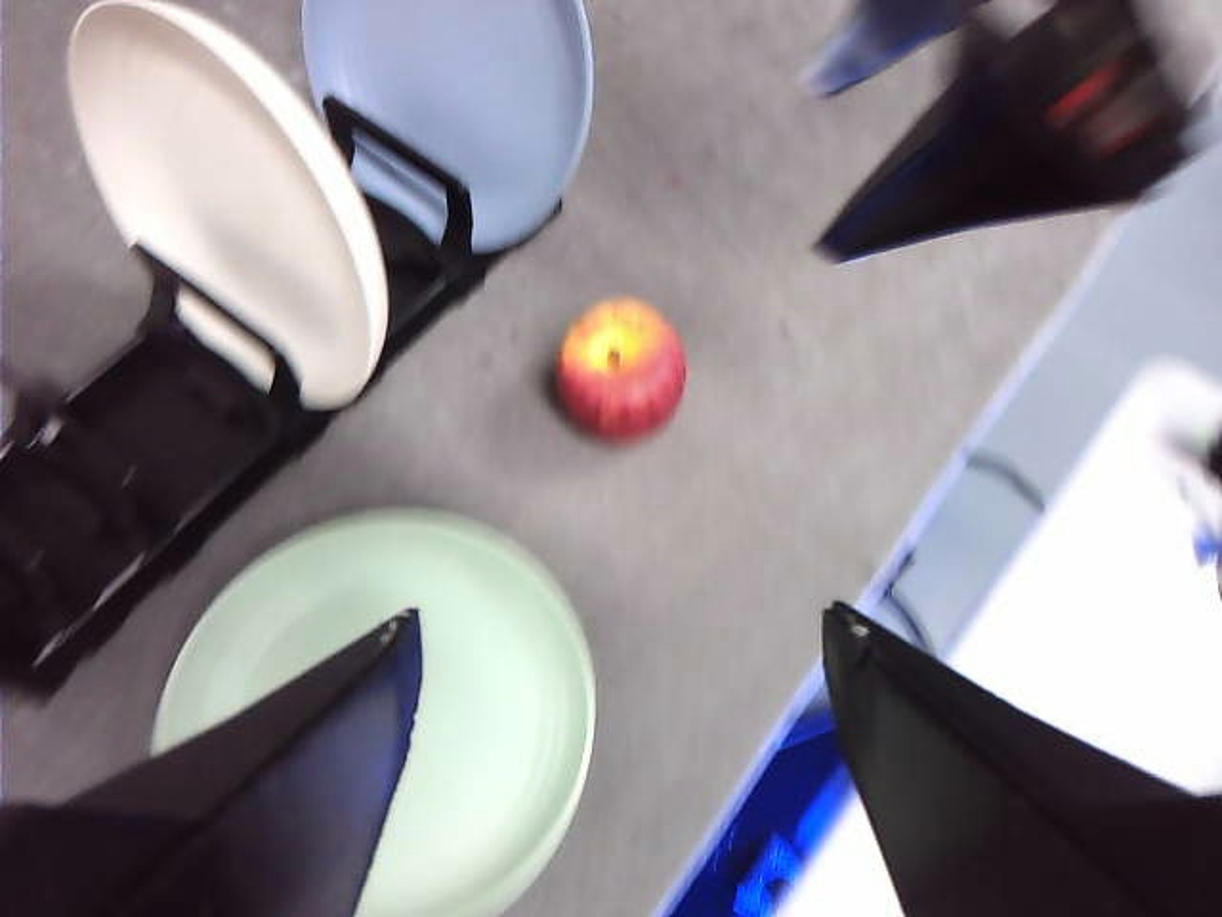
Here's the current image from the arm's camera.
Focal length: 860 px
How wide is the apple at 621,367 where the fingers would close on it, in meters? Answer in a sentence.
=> For the apple at 621,367, the width is 0.069 meters.
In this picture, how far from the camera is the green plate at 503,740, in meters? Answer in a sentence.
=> From where the picture was taken, the green plate at 503,740 is about 0.421 meters away.
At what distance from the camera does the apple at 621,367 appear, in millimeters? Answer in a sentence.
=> In camera coordinates, the apple at 621,367 has a depth of 448 millimeters.
